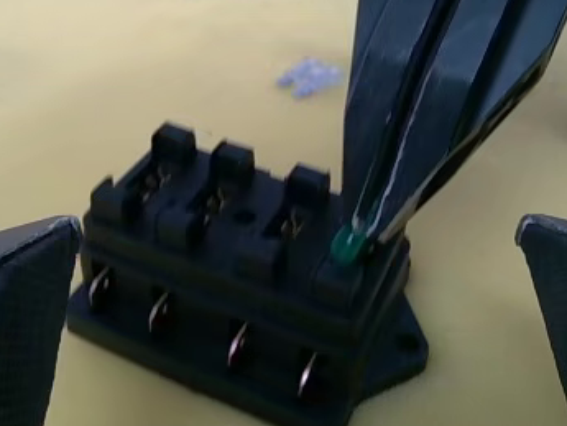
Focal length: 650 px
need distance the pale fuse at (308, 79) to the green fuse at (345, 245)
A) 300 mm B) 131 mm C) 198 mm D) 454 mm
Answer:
B
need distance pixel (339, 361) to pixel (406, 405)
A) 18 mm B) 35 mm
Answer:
A
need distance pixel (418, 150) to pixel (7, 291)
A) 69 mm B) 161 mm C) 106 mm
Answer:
A
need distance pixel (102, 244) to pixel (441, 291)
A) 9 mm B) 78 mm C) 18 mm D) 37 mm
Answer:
B
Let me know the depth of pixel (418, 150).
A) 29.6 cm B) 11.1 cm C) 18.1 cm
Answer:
B
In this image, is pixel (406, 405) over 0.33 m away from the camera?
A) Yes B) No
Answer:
B
